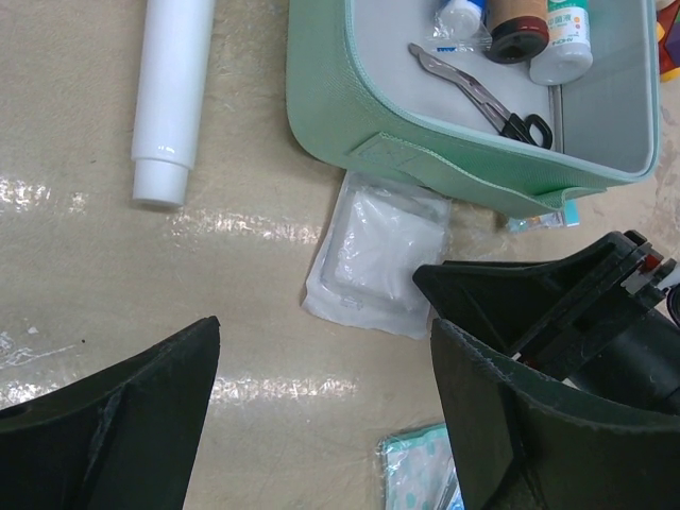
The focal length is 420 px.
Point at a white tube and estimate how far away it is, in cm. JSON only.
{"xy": [177, 31], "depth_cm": 20.9}
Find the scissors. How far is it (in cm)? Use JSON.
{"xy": [508, 124], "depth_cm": 32.6}
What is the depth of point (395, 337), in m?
0.300
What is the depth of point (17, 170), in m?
0.204
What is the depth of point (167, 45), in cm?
20.7
